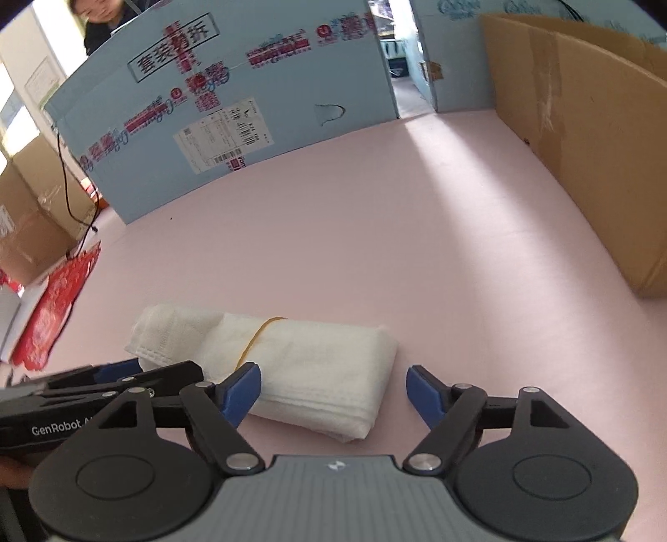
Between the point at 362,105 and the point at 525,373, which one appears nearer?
the point at 525,373

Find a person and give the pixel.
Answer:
[104, 21]

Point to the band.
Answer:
(254, 337)

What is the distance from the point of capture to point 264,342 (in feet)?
0.550

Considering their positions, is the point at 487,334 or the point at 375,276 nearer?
the point at 487,334

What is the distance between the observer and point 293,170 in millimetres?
345

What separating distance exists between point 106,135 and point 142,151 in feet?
0.225

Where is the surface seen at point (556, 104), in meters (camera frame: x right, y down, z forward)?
(0.174, -0.153, 0.163)

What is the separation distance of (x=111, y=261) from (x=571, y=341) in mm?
542

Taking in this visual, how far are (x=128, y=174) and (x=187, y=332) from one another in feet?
1.175

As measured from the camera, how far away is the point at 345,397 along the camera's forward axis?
13.8 cm

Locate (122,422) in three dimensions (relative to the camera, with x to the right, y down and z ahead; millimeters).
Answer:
(-60, 35, 68)

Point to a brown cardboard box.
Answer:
(591, 138)

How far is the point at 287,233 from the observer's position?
0.891 ft

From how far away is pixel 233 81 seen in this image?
301mm

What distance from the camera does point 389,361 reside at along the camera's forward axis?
0.512 feet

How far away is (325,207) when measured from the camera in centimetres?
27.9

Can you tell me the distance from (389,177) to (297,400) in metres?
0.226

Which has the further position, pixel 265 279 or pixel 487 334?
pixel 265 279

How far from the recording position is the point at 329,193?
292 mm

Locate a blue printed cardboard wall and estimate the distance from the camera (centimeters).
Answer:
(234, 104), 32.5 centimeters
